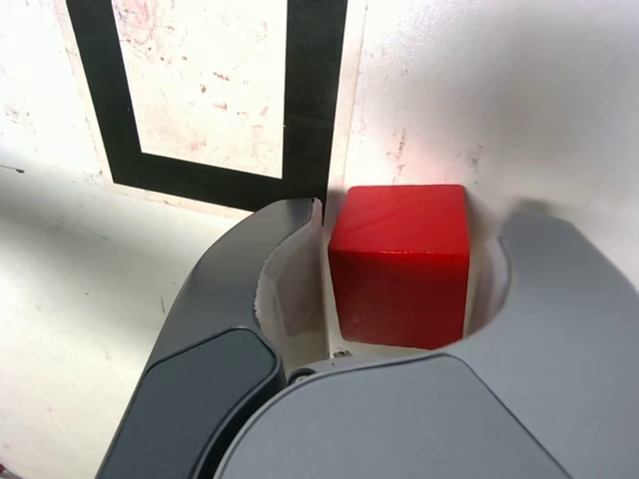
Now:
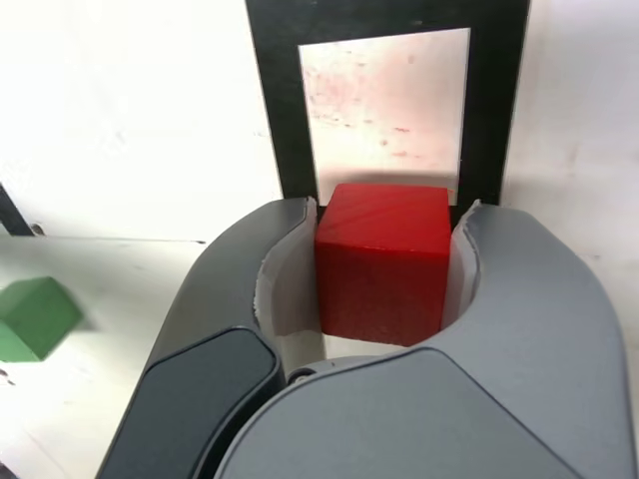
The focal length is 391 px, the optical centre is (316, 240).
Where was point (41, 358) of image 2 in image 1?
out of view
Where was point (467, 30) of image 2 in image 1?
out of view
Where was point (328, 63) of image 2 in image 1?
out of view
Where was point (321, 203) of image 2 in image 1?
[143, 148]
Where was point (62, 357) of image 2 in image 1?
out of view
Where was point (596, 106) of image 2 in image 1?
[426, 89]
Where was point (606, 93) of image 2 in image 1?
[436, 75]
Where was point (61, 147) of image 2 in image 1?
out of view
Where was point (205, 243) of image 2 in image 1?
[24, 173]
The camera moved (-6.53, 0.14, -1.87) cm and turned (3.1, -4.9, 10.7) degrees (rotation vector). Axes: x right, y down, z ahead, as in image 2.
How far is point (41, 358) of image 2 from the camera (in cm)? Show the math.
Same point in image 1: out of view, so can't triangulate
Estimated depth ≈ 25.1 cm
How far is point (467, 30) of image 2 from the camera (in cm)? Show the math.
Same point in image 1: out of view, so can't triangulate
Estimated depth ≈ 13.4 cm
